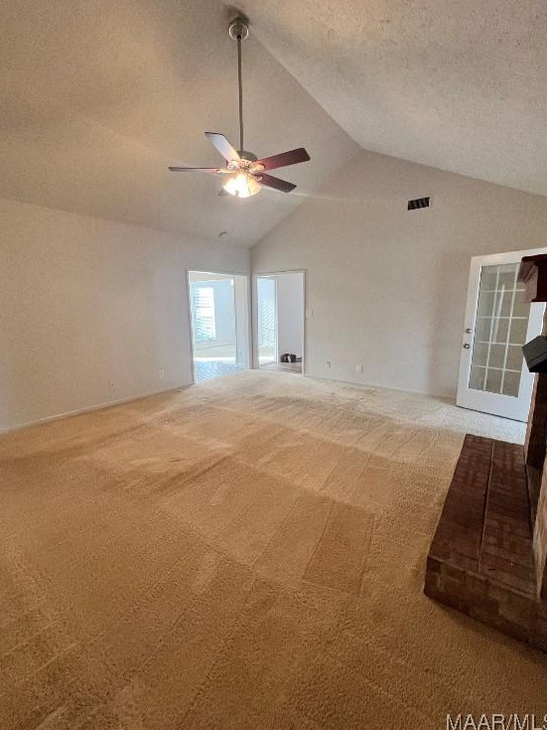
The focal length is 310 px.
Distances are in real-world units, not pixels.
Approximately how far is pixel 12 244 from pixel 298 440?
3.70m

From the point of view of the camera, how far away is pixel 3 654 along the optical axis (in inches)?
48.9

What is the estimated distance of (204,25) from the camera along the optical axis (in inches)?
87.8

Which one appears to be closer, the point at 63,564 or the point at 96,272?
the point at 63,564

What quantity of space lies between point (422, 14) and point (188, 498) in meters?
3.12

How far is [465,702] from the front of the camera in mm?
1076

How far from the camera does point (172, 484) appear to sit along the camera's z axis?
2.37 metres

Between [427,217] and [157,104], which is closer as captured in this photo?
[157,104]

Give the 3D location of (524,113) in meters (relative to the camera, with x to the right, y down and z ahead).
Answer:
(1.62, -1.62, 1.95)

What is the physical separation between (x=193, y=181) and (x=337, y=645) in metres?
4.49

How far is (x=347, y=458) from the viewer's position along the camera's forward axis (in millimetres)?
2743

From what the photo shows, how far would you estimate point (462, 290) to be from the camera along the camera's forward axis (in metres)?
4.09

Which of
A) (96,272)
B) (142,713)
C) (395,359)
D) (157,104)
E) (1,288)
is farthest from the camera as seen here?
(395,359)

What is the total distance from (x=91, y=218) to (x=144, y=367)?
2.10 metres

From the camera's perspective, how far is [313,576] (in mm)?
1572

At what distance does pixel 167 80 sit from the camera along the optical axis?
2487 millimetres

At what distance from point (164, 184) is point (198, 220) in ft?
3.22

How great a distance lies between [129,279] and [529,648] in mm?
4983

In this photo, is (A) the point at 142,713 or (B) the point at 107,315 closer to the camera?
(A) the point at 142,713

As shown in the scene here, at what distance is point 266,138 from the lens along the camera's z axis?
345cm

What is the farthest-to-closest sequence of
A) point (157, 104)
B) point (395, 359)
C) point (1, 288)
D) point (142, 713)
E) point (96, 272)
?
1. point (395, 359)
2. point (96, 272)
3. point (1, 288)
4. point (157, 104)
5. point (142, 713)

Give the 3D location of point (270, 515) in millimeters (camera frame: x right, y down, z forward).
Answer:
(-20, 995, 2017)

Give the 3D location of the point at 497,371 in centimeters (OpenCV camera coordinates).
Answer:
(281, 9, 381)
